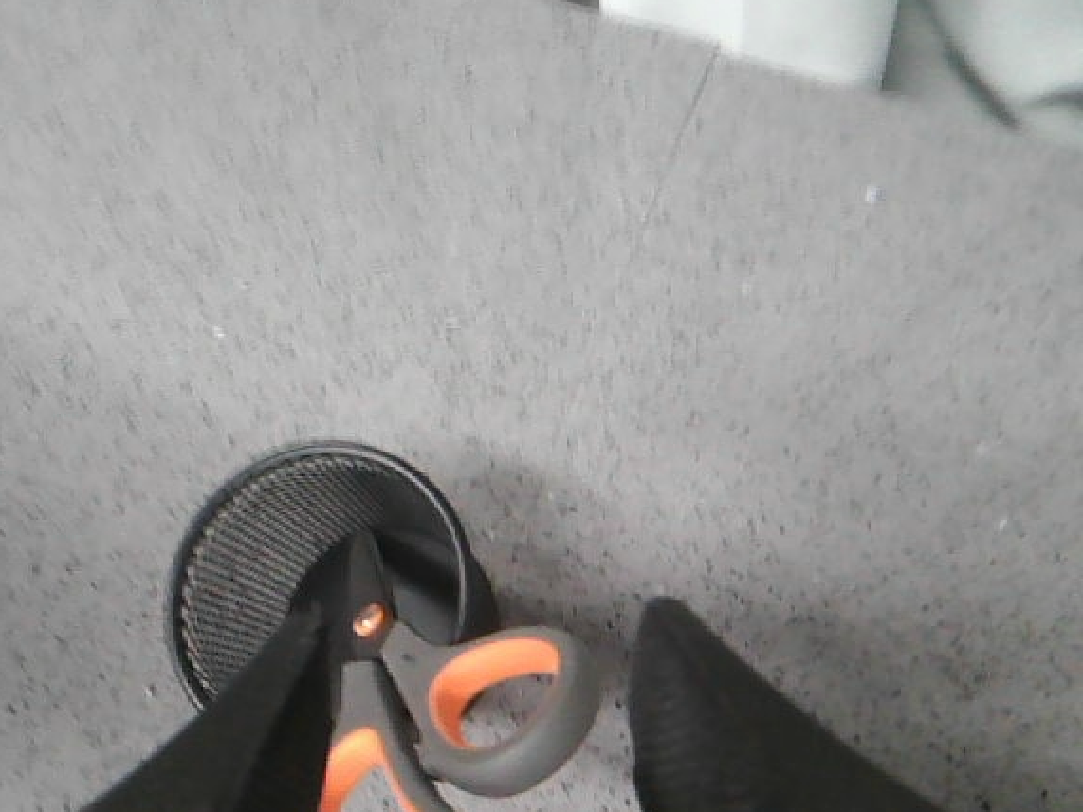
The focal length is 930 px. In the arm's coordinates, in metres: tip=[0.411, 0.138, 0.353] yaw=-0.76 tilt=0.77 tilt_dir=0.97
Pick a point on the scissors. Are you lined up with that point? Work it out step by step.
Scissors: pixel (406, 689)
Where the gripper would land if lowered vertically: (545, 726)
Gap right in the picture ≈ -0.036 m
Gap up in the picture ≈ 0.012 m
Picture right, in the arm's axes = (cos(yaw), sin(yaw)) = (cos(-0.76), sin(-0.76)) = (0.725, -0.689)
Picture up, in the arm's axes = (-sin(yaw), cos(yaw)) = (0.689, 0.725)
Move = gap right × picture right + gap up × picture up = -0.036 × (0.725, -0.689) + 0.012 × (0.689, 0.725) = (-0.018, 0.034) m
Target = tip + move = (0.411, 0.138) + (-0.018, 0.034) = (0.393, 0.172) m
Length of the move = √((-0.018)² + 0.034²) = 0.038 m
Lined up (within 0.02 m)? 0.038 ≥ 0.02, so no
